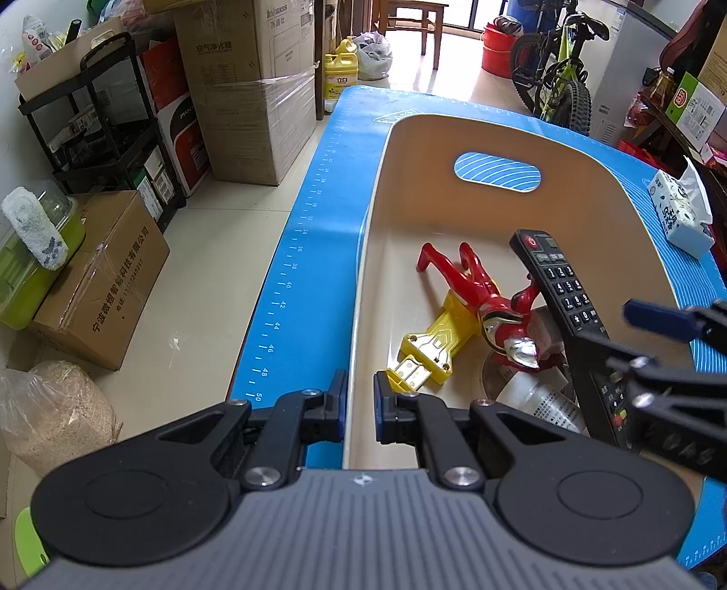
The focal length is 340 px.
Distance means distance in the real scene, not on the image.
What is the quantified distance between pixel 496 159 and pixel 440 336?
29.6cm

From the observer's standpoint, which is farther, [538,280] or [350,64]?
[350,64]

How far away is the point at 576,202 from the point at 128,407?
0.902 metres

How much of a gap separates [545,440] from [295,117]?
44.38 inches

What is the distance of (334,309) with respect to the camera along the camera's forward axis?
277 mm

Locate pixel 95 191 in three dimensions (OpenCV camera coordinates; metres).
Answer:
(-0.753, -0.295, 0.690)

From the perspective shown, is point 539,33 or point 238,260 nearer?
point 238,260

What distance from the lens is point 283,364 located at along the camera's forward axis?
0.249 metres

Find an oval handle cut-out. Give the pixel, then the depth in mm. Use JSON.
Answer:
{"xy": [497, 172], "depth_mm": 388}

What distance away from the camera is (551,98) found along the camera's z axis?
74.2 cm

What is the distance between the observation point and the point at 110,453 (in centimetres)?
5.2

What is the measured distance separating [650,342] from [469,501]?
0.733 ft

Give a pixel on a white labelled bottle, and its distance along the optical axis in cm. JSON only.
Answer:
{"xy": [541, 402], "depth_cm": 18.0}

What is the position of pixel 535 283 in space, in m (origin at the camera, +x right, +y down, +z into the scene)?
(0.102, -0.008, 0.185)

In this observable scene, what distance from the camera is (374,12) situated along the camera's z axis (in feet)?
4.684

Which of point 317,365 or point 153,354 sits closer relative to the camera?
point 317,365

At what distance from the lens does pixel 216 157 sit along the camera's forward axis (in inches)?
37.48

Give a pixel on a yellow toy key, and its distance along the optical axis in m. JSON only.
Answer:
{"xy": [432, 341], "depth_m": 0.234}

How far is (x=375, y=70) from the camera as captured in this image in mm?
1435

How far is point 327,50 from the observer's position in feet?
3.895
